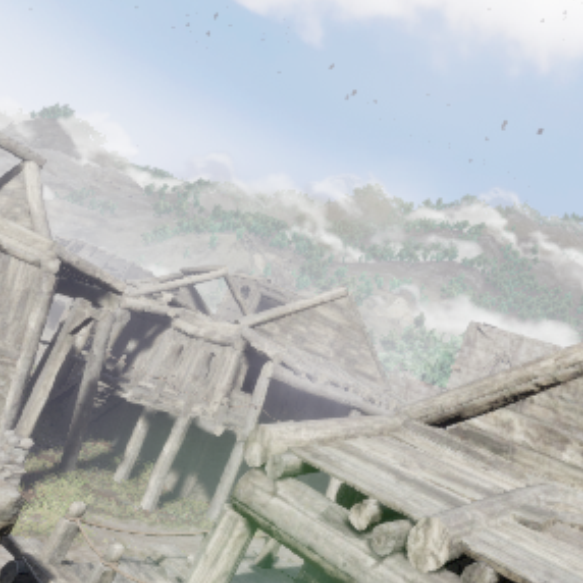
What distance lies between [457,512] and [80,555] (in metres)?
10.5

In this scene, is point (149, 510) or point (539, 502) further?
point (149, 510)

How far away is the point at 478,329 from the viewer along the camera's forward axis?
130ft

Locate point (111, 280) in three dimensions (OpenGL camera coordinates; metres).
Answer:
(-5.16, 0.32, -19.85)

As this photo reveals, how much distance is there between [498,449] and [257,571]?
4.92 meters

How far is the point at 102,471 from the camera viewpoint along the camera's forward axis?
2172cm

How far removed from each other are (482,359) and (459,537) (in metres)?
35.1

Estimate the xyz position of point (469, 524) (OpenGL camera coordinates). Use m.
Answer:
(1.55, -2.00, -5.48)

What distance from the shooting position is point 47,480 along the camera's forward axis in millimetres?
18327

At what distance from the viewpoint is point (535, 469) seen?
292 inches

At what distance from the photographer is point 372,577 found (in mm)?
5530

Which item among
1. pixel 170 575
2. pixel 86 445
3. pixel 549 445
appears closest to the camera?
pixel 549 445

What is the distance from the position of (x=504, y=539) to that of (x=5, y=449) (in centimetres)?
1391

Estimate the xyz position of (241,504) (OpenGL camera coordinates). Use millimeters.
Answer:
(-463, -2168, -6764)

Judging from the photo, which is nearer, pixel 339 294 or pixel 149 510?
pixel 149 510

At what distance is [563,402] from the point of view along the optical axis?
291 inches

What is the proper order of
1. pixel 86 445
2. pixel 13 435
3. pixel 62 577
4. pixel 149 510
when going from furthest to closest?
pixel 86 445, pixel 149 510, pixel 13 435, pixel 62 577

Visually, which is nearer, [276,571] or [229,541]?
[229,541]

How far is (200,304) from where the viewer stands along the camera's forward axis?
3858cm

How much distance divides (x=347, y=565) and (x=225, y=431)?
1621cm

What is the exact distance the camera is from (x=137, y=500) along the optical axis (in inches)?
775

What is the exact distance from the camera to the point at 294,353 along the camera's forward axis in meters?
24.3

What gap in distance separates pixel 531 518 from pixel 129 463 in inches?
673
